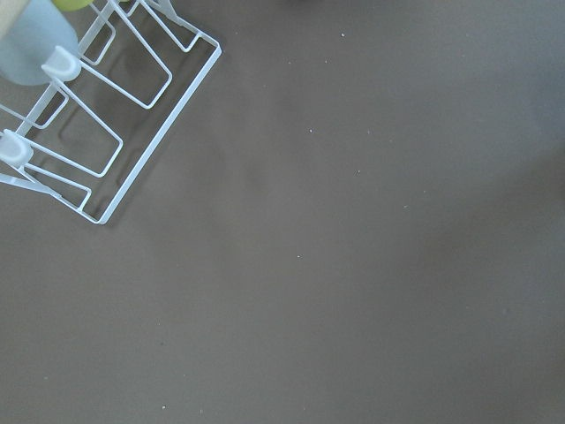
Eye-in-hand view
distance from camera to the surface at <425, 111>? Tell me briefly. 17.0 in or so.
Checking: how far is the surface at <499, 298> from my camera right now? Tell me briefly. The camera is 16.3 in from the surface at <499, 298>.
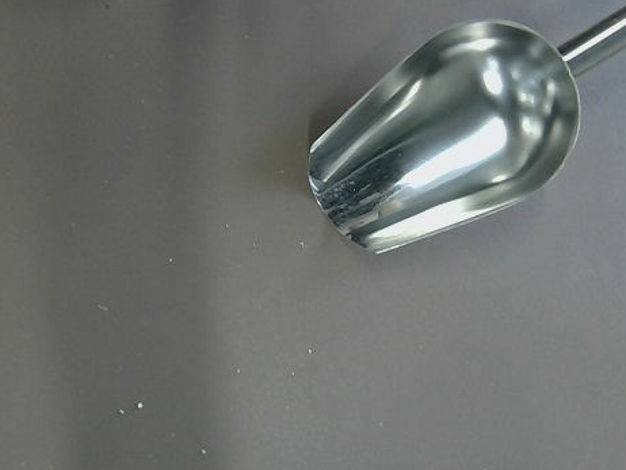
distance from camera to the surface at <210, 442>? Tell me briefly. 14.9 in or so.
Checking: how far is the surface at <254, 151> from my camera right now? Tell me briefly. The camera is 14.1 in from the surface at <254, 151>.
